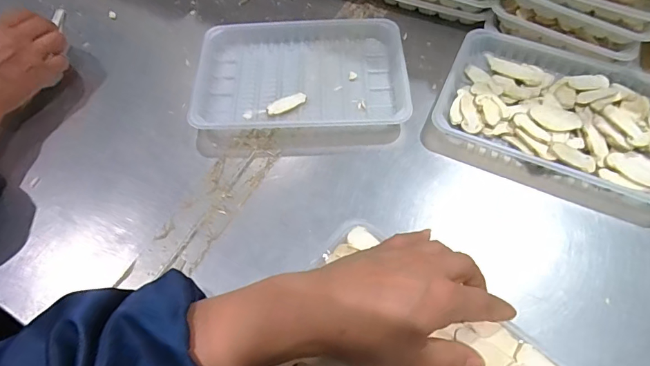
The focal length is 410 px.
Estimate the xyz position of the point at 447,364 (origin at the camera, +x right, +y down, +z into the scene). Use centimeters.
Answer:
(7.9, 11.8, 26.6)

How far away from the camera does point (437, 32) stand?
0.53 meters

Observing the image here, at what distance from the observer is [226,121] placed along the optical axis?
448mm

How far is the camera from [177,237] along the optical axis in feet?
1.28

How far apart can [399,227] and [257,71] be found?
249 millimetres

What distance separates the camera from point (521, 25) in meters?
0.48

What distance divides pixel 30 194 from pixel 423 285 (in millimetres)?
394

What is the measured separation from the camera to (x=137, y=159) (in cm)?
43.2

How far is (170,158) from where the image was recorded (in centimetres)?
43.3

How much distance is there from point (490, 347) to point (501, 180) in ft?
0.57

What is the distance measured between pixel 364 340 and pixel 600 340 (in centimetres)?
22.4

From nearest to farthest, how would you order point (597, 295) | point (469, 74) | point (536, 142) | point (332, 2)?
point (597, 295), point (536, 142), point (469, 74), point (332, 2)

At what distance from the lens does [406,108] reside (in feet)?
1.41

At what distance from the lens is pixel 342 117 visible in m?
0.45

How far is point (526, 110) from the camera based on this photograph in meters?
0.43

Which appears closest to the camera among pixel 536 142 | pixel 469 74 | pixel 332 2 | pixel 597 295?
pixel 597 295

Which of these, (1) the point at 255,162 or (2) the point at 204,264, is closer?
(2) the point at 204,264

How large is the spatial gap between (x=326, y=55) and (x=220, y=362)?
38.1 centimetres

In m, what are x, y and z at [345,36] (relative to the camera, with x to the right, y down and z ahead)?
(0.025, -0.182, 0.513)

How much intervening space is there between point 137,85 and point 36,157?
5.21 inches

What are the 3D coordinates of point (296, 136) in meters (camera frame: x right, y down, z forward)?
(-0.031, -0.050, 0.442)

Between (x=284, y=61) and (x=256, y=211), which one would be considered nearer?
(x=256, y=211)

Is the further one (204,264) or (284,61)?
(284,61)
